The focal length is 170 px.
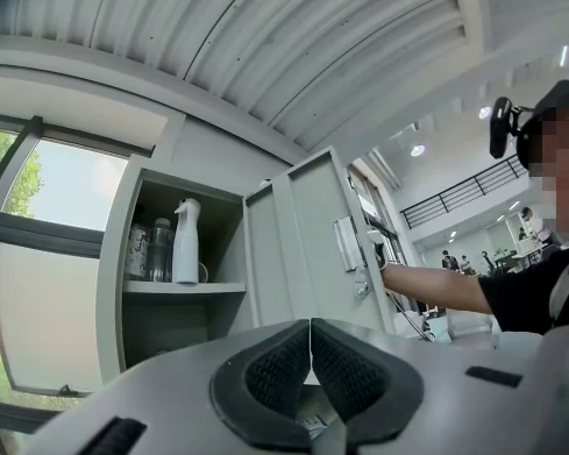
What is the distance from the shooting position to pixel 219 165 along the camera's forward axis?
1.09 meters

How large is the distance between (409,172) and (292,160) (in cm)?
563.2

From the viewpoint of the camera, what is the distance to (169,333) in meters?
0.51

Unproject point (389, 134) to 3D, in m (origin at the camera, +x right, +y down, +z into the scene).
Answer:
(0.859, -0.812, 1.238)

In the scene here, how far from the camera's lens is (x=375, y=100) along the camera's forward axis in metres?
1.20

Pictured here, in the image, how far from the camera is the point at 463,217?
387.7cm

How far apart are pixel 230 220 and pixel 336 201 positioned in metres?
0.35

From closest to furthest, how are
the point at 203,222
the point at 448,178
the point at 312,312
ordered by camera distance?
the point at 312,312, the point at 203,222, the point at 448,178

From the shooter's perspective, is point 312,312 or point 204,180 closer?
point 312,312

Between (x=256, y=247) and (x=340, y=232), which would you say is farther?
(x=256, y=247)

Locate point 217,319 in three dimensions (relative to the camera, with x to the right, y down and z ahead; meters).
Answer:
(-0.228, 0.296, 0.525)

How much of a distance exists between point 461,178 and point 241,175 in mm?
6405

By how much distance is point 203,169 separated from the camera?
1.00 meters

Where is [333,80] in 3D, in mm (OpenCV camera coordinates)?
(327, -1116, 1083)

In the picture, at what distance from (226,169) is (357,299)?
1130 mm

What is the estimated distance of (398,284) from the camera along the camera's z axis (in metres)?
0.33

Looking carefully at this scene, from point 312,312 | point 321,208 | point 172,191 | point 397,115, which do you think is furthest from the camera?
point 397,115

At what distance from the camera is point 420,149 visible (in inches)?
163.36

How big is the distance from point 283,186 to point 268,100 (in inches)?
48.51

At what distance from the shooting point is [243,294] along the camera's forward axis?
1.344 feet

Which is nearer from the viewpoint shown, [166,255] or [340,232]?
[340,232]

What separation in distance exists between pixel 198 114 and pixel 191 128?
4.19 inches

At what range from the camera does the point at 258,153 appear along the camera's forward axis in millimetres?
1396
